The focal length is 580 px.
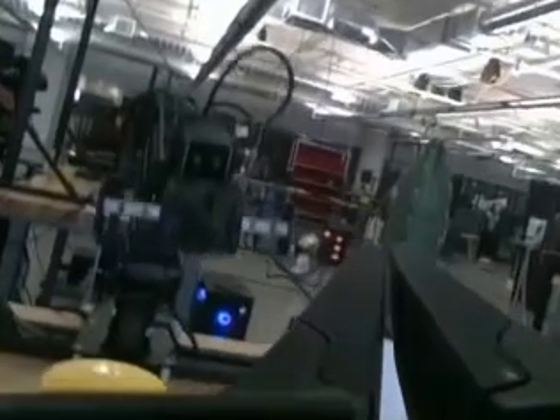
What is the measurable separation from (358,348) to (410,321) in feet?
0.060

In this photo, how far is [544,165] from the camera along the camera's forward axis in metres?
5.004

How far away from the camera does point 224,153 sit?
1.841 ft

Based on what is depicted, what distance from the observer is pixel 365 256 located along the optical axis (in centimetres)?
9.7

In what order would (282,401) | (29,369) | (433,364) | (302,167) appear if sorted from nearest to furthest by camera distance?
(282,401), (433,364), (29,369), (302,167)

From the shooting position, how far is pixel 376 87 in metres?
5.168

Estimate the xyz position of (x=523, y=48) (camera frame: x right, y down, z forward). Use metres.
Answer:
(2.101, -1.390, 4.824)

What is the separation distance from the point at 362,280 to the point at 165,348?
0.720m

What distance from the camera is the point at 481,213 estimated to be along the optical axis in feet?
15.948

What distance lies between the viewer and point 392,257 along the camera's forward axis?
98 mm

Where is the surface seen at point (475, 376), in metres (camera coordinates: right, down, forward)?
(0.020, 0.017, 0.060)

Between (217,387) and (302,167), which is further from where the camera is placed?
(302,167)

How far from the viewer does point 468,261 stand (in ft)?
15.921

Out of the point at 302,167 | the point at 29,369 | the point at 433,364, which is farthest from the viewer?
the point at 302,167

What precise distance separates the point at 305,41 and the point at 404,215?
4.665m

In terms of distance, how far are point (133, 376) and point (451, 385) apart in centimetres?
60.6

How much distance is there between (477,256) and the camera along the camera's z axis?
190.59 inches

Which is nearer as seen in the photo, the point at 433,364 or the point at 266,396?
the point at 266,396

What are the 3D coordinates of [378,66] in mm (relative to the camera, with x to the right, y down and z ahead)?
(883, -1288, 5124)

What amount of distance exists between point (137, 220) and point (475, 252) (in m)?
4.681

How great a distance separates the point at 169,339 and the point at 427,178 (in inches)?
15.40

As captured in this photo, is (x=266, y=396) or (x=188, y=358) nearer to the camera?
(x=266, y=396)

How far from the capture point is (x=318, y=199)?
15.100 ft
